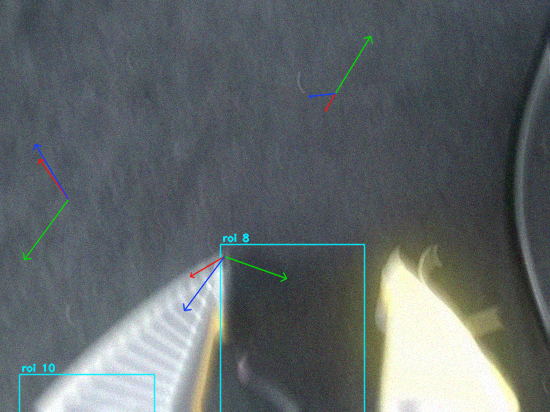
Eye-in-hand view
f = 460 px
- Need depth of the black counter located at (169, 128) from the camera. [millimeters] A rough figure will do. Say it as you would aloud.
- one hundred twenty-three millimetres
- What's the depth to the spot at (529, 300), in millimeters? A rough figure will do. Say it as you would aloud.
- one hundred thirty-six millimetres
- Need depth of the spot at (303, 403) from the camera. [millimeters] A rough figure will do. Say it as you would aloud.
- one hundred thirty millimetres
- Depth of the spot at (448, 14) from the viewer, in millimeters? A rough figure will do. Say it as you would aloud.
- one hundred thirty millimetres
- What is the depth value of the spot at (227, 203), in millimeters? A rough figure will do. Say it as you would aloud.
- one hundred twenty-six millimetres
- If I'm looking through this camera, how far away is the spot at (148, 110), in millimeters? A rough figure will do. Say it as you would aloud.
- one hundred twenty-three millimetres
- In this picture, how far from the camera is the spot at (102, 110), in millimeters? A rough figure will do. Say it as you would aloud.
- one hundred twenty-two millimetres
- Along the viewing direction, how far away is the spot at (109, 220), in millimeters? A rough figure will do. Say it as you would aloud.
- one hundred twenty-three millimetres
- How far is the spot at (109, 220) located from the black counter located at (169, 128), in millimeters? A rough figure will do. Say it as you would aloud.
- twenty-nine millimetres
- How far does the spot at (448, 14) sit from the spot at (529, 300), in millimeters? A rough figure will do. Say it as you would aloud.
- eighty-six millimetres
